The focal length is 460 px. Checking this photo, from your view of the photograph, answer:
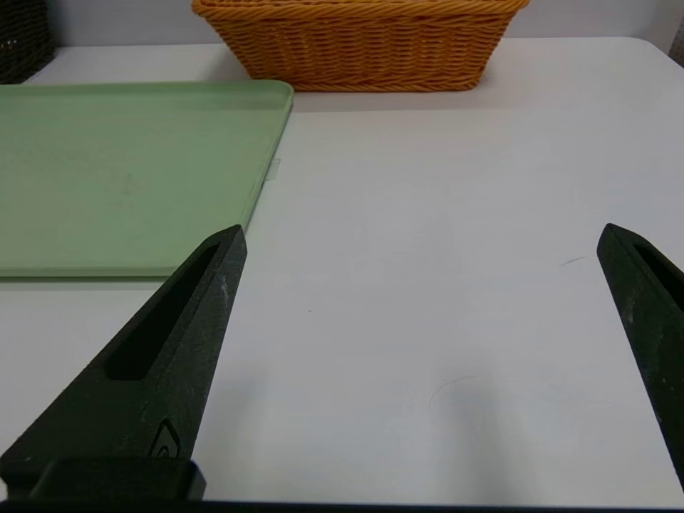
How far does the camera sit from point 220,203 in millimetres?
324

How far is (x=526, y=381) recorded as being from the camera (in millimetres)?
205

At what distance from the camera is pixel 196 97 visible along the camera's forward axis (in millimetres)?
462

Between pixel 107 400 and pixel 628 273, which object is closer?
pixel 107 400

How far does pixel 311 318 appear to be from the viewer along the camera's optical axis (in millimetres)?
244

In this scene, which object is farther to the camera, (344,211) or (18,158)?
(18,158)

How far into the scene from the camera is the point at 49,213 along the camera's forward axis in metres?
0.329

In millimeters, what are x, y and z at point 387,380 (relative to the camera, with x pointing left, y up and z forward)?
(-21, -57, 213)

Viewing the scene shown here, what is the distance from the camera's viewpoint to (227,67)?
527 millimetres

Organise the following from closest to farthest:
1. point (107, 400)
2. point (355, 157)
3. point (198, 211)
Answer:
point (107, 400) < point (198, 211) < point (355, 157)

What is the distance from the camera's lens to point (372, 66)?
42.9 centimetres

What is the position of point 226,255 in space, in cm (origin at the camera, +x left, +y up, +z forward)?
(2.6, 0.0, 10.8)

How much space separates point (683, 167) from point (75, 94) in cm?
54.8

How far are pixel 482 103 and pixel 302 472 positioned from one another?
35.7 centimetres

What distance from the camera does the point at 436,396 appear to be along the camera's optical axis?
0.204 metres

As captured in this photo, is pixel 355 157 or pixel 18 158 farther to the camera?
pixel 18 158

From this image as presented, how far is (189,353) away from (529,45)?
57.0 centimetres

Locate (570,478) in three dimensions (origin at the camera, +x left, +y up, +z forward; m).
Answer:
(-0.089, -0.086, 0.171)

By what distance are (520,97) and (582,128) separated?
75mm

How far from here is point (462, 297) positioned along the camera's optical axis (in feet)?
0.806

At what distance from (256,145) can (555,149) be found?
0.238m

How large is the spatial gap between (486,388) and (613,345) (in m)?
0.070

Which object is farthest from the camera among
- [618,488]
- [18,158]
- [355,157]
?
[18,158]
